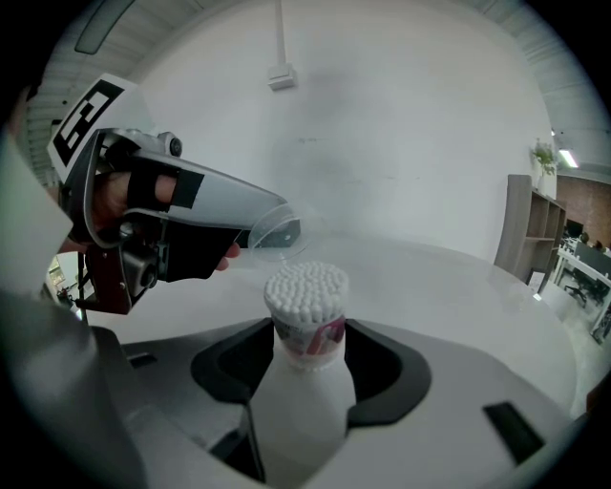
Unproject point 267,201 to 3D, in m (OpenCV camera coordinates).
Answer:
(-0.025, -0.027, 0.087)

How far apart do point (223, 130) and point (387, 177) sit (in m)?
0.620

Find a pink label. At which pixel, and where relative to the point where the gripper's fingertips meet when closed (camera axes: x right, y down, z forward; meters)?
(306,329), offset (0.007, -0.006, -0.032)

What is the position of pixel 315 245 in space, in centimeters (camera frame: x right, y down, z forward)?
(2.4, 0.3, 39.8)

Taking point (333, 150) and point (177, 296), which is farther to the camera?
point (333, 150)

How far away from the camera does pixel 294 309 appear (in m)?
0.071

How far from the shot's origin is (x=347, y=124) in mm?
368

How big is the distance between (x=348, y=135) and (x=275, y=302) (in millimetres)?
507

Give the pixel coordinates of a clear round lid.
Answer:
[276,229]

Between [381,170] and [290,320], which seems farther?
[381,170]

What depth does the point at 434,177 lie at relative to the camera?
0.370m

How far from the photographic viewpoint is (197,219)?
0.066 meters

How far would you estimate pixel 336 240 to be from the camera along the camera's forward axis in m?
0.434

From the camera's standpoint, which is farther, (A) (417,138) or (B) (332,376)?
(A) (417,138)

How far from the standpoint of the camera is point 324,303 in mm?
74

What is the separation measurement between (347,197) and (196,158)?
65.1cm

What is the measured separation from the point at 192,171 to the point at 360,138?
492 millimetres

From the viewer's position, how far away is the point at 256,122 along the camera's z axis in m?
0.403

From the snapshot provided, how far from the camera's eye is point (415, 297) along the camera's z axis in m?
0.171
